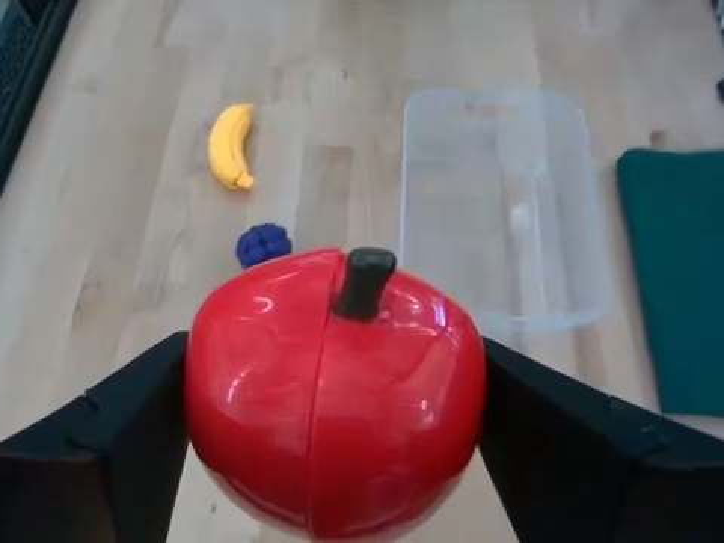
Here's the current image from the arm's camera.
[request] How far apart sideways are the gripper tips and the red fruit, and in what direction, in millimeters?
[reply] 4 mm left
